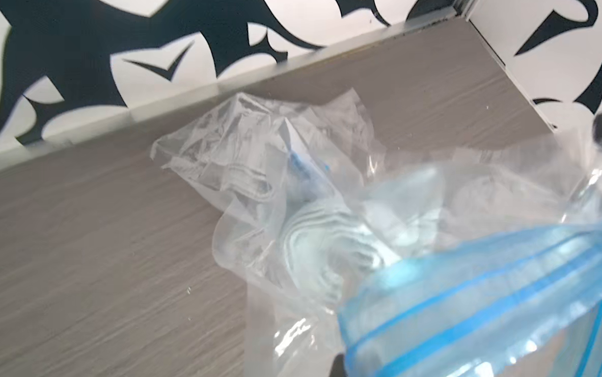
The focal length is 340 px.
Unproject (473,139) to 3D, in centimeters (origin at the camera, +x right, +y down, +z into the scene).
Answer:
(29.3, -7.8, 54.2)

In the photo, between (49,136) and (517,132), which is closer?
(49,136)

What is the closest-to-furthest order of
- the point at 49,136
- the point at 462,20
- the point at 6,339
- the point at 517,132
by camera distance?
the point at 6,339 → the point at 49,136 → the point at 517,132 → the point at 462,20

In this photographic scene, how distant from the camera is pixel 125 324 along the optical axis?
38.8 centimetres

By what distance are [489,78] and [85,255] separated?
2.212 feet

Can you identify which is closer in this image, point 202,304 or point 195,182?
point 202,304

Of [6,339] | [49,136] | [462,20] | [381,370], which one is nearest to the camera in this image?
[381,370]

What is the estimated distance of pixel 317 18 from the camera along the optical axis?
547 millimetres

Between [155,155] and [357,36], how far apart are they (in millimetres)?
390

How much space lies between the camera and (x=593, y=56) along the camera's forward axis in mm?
516

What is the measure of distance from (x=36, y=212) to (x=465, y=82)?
65.0cm

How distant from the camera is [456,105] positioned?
56.6 centimetres

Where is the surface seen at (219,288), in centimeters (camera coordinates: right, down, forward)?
(-9.0, 10.7, 41.2)

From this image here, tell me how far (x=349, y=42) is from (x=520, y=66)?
14.18 inches

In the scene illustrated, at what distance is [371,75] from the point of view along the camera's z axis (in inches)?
22.43

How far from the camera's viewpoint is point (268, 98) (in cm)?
52.6

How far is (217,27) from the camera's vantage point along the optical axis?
1.569 feet

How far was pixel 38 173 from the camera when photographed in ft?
1.463

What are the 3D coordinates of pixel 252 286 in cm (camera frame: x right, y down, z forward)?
(-5.4, 10.7, 41.4)

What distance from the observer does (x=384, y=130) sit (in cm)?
52.6

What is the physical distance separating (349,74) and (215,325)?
1.314 feet

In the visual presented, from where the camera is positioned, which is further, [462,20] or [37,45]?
[462,20]

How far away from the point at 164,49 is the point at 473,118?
1.597 ft
